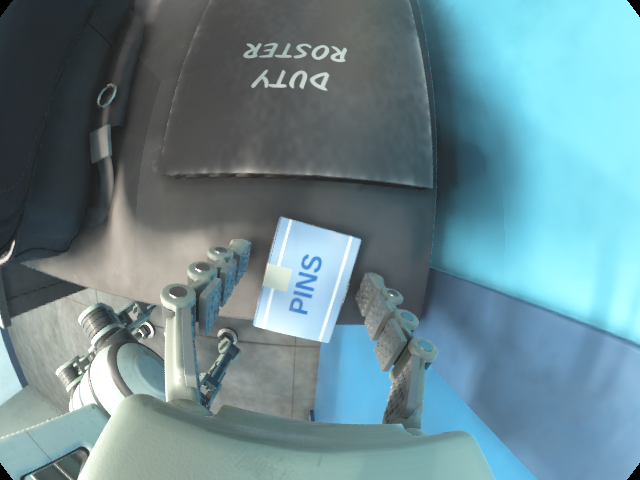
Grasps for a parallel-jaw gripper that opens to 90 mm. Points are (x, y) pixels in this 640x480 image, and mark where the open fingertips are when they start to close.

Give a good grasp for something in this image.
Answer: [[254, 261], [353, 286]]

